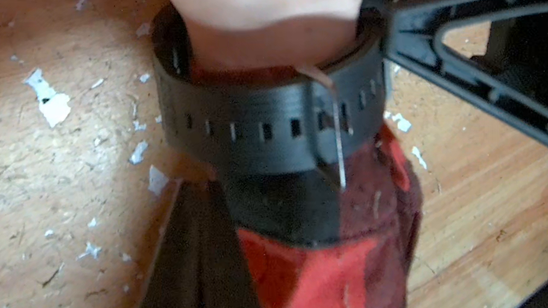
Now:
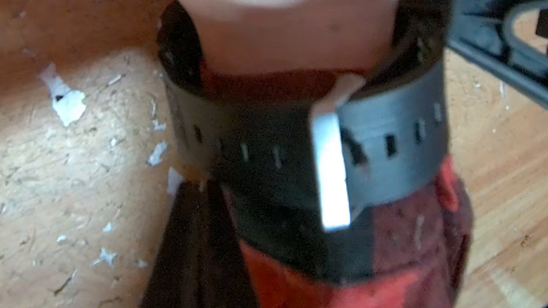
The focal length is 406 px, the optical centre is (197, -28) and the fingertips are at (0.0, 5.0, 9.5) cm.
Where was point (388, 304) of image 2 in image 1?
[352, 268]
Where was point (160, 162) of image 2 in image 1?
[141, 160]
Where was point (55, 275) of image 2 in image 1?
[43, 267]
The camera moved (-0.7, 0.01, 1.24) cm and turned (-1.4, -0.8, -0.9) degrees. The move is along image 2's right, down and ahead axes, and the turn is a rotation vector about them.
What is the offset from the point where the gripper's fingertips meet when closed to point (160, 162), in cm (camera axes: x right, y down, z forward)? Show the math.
Match in image 1: (141, 160)
Lens distortion: small
Corrected for the turn = (141, 160) rotated by (1.4, 0.8, 0.9) degrees = (145, 147)
Parallax in x = 145 − 160 = -15 px
Pixels from centre = 145 − 197 = -52 px
Depth = (focal length × move right − pixels from centre × move ahead) / parallax = (406 × (-0.7) − (-52) × 1.24) / (-15) = (-284.2 − (-64.48)) / (-15) = -219.72 / (-15) = 14.6 cm
Right of the camera ≈ -1.3 cm
Down from the camera ≈ 6.5 cm
From the fingertips = (right, down, depth) − fingertips = (-1.3, 6.5, 14.6) − (0.0, 5.0, 9.5) = (-1.3, 1.5, 5.1) cm
Between the fingers? no
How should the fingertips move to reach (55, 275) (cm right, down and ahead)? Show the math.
Match in image 1: (43, 267)
Lens distortion: small
Corrected for the turn = (43, 267) rotated by (1.4, 0.8, 0.9) degrees = (48, 248)
Parallax in y = 248 − 275 = -27 px
Pixels from centre = 248 − (-28) = 276 px
Depth = (focal length × move down − pixels from centre × move ahead) / parallax = (406 × 0.01 − 276 × 1.24) / (-27) = (4.06 − 342.24) / (-27) = -338.18 / (-27) = 12.5 cm
Right of the camera ≈ -4.4 cm
Down from the camera ≈ 8.8 cm
From the fingertips = (right, down, depth) − fingertips = (-4.4, 8.8, 12.5) − (0.0, 5.0, 9.5) = (-4.4, 3.8, 3.0) cm
Between the fingers? no
